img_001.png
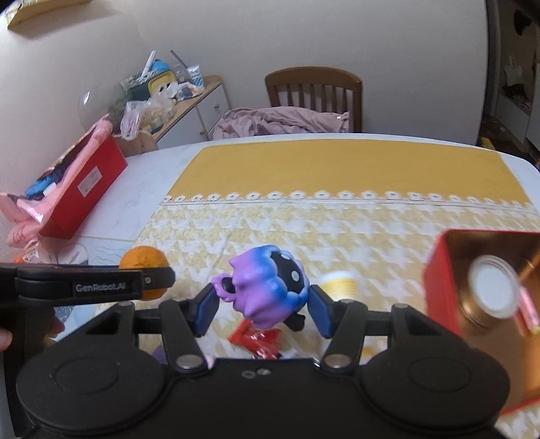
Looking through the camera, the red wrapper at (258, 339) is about 22.1 cm away.
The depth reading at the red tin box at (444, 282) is 17.5 cm.
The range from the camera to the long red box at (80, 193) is 48.0 cm.
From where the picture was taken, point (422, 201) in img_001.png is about 31.0 cm away.
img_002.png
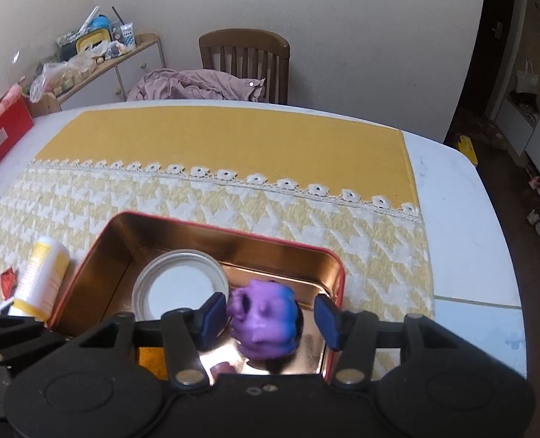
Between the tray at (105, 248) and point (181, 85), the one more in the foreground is the tray at (105, 248).
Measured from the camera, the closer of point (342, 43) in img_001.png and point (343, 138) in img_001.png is point (343, 138) in img_001.png.
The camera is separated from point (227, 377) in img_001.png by 5.1 cm.
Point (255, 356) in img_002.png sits 15.4 cm from the camera.
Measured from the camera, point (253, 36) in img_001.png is 85.2 cm away.
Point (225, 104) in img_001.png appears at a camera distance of 107.4 cm.
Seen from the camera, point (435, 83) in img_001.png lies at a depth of 79.1 cm.
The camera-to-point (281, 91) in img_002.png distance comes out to 85.1 cm.
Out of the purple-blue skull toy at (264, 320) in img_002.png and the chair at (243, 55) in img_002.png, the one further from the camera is the chair.
